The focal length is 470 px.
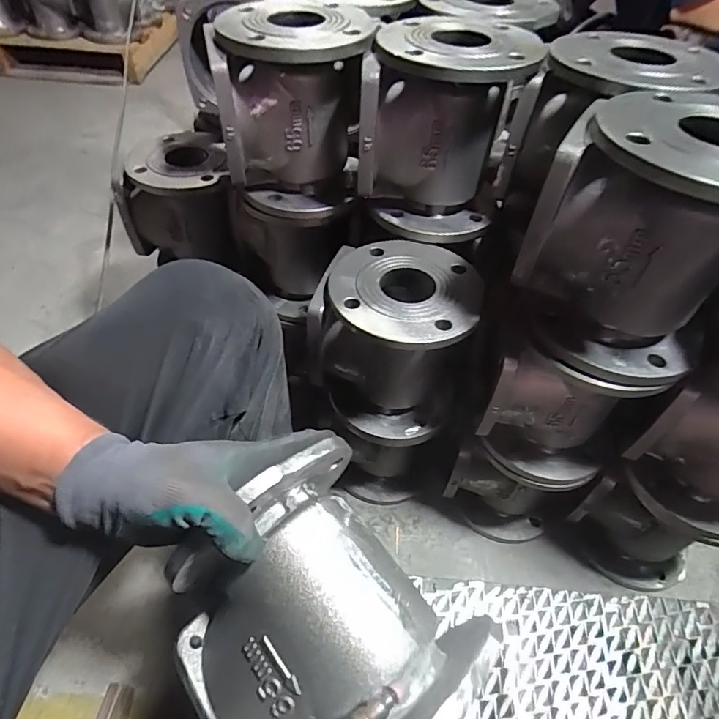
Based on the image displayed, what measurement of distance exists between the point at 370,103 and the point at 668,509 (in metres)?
0.58

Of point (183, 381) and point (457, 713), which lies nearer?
point (183, 381)

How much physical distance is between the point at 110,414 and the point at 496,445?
447mm

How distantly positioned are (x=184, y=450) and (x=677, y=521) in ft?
1.87

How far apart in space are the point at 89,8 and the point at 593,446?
2.31 meters

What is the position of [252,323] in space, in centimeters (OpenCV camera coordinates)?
(-8.8, -3.0, 38.4)

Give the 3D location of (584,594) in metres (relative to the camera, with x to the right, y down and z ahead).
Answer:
(0.238, 0.250, 0.497)

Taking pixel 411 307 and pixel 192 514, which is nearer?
pixel 192 514

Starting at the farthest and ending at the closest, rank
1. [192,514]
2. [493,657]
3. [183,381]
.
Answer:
[493,657] → [183,381] → [192,514]

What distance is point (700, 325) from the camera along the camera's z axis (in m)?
0.47

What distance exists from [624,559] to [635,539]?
71mm

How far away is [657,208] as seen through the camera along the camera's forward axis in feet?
1.20

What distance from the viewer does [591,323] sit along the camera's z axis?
1.522 feet

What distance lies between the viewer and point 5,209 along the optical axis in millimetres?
1328

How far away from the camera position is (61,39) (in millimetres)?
1851

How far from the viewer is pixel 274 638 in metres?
0.32

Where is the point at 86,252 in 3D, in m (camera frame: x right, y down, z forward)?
(-0.737, -0.288, 1.242)

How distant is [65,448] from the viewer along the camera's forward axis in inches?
11.84

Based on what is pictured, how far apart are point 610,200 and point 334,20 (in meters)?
0.35

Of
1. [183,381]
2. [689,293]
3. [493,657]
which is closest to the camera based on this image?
[183,381]

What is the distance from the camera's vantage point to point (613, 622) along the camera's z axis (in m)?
0.48

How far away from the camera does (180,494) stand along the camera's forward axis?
0.28 metres
